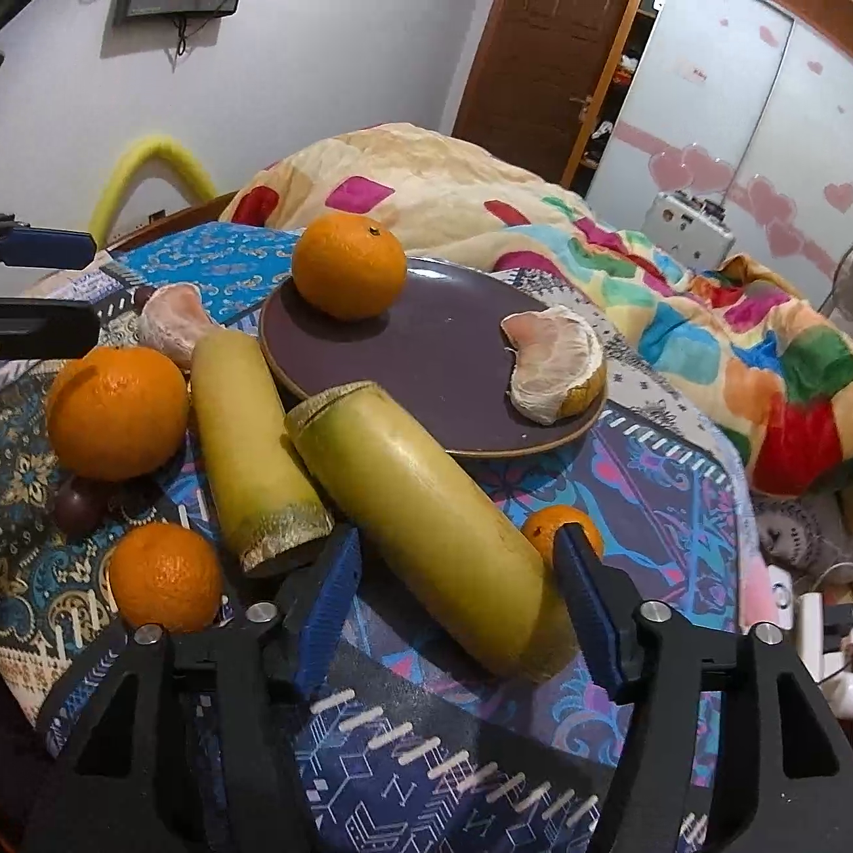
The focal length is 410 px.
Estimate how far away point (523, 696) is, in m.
0.114
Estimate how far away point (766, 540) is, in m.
0.435
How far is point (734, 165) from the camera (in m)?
1.211
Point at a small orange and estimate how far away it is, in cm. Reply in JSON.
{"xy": [117, 407], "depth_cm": 9.9}
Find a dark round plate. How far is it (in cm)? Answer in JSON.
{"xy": [438, 350], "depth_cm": 23.0}
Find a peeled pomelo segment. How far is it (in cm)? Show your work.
Pixel: (558, 371)
Opposite edges: (513, 370), (604, 358)
Apparent size = sqrt((604 - 513)^2 + (370 - 358)^2) = 92 px
Physical size: about 4.8 cm
Depth = focal length * physical size / apparent size = 410 * 4.8 / 92 = 21.4 cm
